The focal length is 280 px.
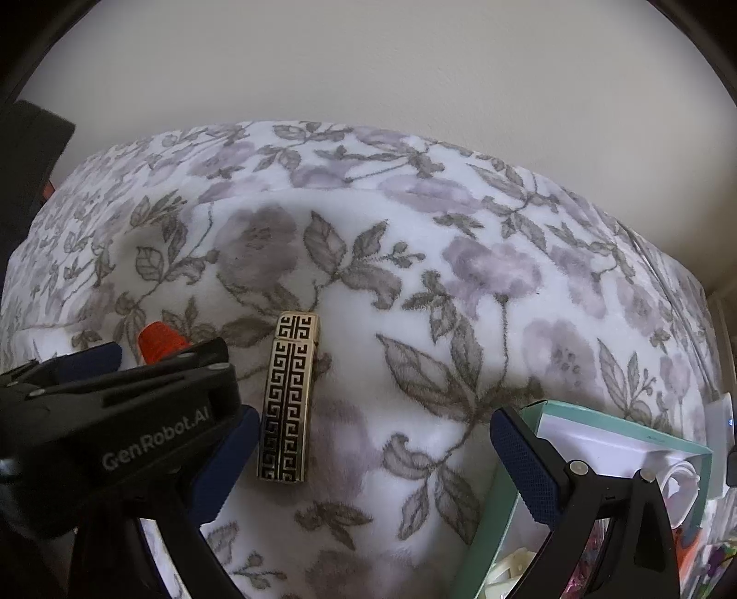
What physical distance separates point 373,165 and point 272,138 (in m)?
0.12

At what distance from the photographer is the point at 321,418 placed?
0.13 meters

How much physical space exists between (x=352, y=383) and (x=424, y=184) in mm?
164

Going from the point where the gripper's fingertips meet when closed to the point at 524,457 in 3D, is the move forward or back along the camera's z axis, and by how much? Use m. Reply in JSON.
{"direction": "back", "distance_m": 0.052}

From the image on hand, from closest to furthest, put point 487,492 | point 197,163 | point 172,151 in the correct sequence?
point 487,492 → point 197,163 → point 172,151

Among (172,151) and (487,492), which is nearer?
(487,492)

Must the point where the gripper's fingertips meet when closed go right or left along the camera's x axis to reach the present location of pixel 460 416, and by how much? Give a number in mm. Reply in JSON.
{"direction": "right", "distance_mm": 42}

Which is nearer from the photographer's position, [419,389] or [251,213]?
[419,389]

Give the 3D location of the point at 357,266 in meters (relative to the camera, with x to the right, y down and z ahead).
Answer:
(-0.010, -0.034, 0.165)

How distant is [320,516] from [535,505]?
0.09m

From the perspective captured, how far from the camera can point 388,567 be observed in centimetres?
9.6

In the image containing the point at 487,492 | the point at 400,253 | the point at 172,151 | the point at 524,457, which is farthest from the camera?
the point at 172,151

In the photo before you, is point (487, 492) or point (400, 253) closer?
point (487, 492)

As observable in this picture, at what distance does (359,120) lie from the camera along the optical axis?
0.26 metres

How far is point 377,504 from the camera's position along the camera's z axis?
0.11 m

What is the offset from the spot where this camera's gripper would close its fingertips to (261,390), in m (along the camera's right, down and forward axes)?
(-0.057, -0.004, 0.002)

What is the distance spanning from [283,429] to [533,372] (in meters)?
0.14

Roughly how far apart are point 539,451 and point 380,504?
75 mm

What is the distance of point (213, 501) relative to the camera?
0.06m

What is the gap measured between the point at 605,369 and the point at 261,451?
0.21 metres

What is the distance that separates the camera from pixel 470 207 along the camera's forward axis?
0.20 meters

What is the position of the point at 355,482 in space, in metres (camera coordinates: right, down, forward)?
(-0.008, 0.072, 0.115)

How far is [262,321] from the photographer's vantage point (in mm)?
148

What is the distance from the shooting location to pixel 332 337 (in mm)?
146

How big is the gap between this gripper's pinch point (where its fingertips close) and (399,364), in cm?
2.3

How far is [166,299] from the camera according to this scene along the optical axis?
0.497 feet

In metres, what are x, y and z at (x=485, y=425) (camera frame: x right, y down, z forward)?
(0.056, 0.051, 0.129)
